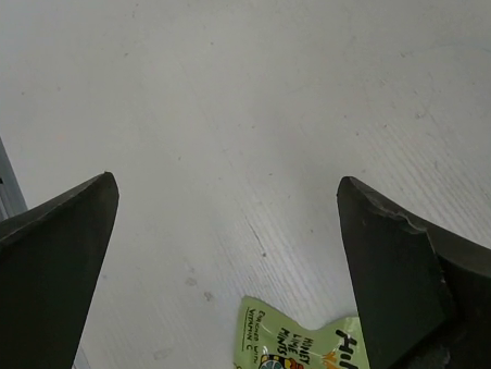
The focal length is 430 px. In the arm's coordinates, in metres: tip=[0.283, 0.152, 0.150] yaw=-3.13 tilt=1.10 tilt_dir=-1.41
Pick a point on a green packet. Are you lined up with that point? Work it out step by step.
Green packet: pixel (281, 358)
Spot straight below the gripper: (292, 204)
Gap right in the image ≈ -0.006 m
Gap up in the image ≈ -0.093 m
Image right, in the arm's axes = (cos(yaw), sin(yaw)) = (cos(-3.13), sin(-3.13)) = (-1.000, -0.012)
Image up, in the arm's axes = (-sin(yaw), cos(yaw)) = (0.012, -1.000)
Move = gap right × image right + gap up × image up = -0.006 × (-1.000, -0.012) + (-0.093) × (0.012, -1.000) = (0.005, 0.093) m
Target = tip + move = (0.283, 0.152) + (0.005, 0.093) = (0.288, 0.245) m
Length of the move = √(0.005² + 0.093²) = 0.093 m
Lined up (within 0.02 m)? 0.093 ≥ 0.02, so no
